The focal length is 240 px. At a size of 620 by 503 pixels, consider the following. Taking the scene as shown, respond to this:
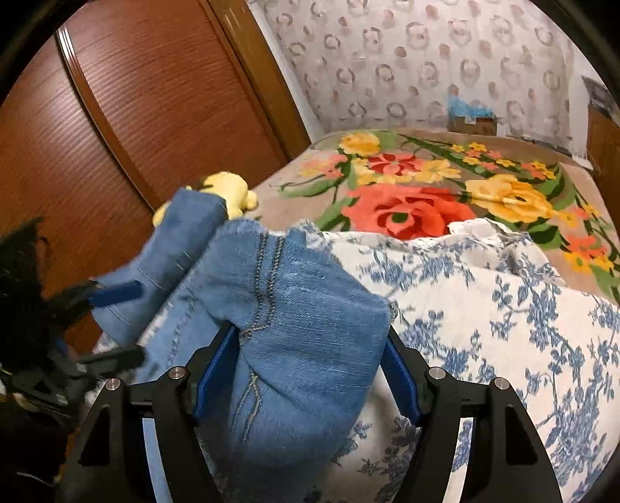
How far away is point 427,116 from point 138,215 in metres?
1.77

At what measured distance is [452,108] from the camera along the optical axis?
1134 millimetres

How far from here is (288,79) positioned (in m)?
1.53

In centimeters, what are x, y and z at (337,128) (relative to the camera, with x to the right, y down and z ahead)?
(24.1, -113.0, 175.5)

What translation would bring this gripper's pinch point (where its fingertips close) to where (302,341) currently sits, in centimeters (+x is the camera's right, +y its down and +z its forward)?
(-0.4, -0.5, -3.6)

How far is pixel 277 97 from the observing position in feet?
5.00

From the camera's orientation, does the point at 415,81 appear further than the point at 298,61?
No

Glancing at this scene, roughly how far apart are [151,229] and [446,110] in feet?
5.95

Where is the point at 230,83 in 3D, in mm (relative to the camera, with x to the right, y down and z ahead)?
(-343, -795, 793)

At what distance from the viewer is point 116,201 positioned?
1.972 feet

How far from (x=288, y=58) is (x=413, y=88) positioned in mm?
984

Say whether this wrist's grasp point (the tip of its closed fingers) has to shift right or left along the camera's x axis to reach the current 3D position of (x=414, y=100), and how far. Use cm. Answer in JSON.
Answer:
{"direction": "right", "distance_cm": 72.4}

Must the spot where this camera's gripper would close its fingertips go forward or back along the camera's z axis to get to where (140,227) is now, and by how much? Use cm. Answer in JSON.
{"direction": "forward", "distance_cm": 57.0}

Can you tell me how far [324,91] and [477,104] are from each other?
3.760ft

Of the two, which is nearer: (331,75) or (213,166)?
(213,166)

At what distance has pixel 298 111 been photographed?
5.733 feet

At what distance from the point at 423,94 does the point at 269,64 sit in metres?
1.16

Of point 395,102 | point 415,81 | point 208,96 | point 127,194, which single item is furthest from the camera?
point 395,102

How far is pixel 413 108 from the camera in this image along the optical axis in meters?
1.30

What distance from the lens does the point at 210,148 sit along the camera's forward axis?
0.83 meters

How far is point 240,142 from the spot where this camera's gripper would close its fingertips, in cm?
103.1

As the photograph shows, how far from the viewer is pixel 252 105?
3.002ft

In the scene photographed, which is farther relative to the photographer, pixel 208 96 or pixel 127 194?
pixel 208 96

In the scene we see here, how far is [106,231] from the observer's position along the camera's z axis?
0.59 metres

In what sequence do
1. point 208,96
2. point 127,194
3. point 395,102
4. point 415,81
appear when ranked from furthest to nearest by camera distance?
point 395,102 > point 415,81 > point 208,96 > point 127,194

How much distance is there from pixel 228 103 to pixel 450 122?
4.619 feet

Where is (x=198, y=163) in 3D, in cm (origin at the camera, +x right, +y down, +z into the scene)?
(-43.2, -39.5, 80.7)
